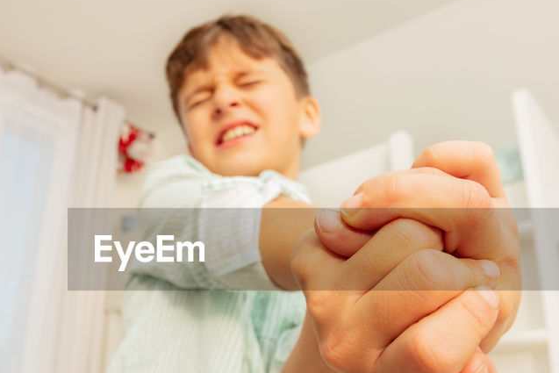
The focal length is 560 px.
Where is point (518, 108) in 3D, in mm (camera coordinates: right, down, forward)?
(504, -160, 1265)

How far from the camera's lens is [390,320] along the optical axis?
0.90ft

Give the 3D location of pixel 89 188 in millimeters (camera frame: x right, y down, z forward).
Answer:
(-794, 10, 2298)

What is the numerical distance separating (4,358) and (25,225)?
0.50 m

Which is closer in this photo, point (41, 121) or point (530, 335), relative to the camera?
point (530, 335)

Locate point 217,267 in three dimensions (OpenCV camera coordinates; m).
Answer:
(-0.06, 0.07, 0.50)

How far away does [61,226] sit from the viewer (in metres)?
2.16

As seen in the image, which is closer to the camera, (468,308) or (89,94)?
(468,308)

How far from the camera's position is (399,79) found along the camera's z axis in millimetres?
1605

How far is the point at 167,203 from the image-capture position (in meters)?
0.57

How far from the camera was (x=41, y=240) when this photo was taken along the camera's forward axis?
6.92 feet

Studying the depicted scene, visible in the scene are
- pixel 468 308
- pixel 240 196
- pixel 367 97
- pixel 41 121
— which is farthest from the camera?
pixel 41 121

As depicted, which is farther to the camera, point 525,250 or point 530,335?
point 525,250

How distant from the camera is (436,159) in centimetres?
33

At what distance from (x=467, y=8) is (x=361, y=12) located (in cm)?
33

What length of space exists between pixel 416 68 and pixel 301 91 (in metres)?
0.80

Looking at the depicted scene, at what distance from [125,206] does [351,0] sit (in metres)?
1.33

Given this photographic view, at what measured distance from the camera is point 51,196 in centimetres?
221

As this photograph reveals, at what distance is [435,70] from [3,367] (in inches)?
67.1

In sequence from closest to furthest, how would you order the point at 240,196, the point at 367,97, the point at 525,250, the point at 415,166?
the point at 415,166
the point at 240,196
the point at 525,250
the point at 367,97

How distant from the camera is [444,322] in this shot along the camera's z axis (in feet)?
0.85

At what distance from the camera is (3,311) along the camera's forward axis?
1916 millimetres

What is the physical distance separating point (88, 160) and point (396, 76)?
4.49 ft
